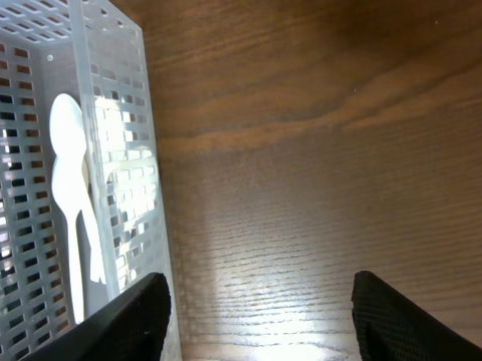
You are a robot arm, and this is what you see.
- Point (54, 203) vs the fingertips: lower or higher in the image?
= higher
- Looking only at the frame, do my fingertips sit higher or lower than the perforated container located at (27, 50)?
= lower
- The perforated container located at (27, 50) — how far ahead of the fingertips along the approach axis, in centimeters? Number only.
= 23.1
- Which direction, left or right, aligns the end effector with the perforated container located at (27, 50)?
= left
